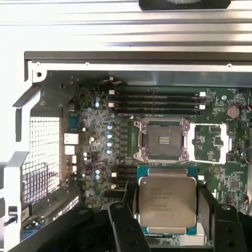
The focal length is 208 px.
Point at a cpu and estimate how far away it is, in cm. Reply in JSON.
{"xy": [167, 204], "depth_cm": 15.4}
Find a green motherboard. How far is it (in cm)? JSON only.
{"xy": [98, 157], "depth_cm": 35.9}
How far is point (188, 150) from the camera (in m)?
0.35
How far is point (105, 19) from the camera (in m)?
0.20
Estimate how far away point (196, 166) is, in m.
0.35
